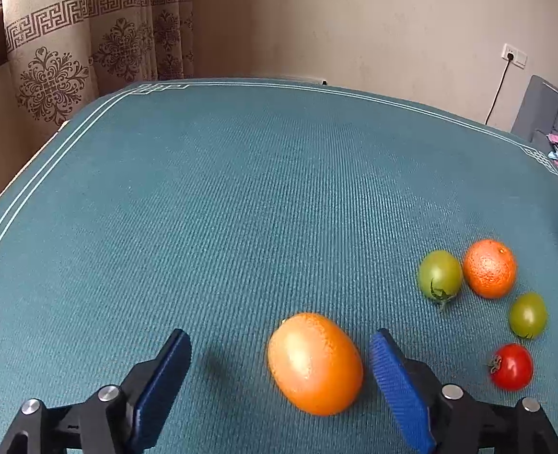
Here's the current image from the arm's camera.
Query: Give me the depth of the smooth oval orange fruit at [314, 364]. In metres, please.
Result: Approximately 0.100 m.
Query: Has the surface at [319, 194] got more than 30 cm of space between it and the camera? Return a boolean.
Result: False
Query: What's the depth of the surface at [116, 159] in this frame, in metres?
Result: Approximately 0.228 m.
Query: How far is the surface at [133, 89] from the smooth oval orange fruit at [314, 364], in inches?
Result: Approximately 17.0 in.
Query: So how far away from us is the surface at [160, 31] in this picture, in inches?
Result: Approximately 28.5 in.
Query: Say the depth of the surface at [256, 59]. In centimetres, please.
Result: Approximately 116.7 cm.
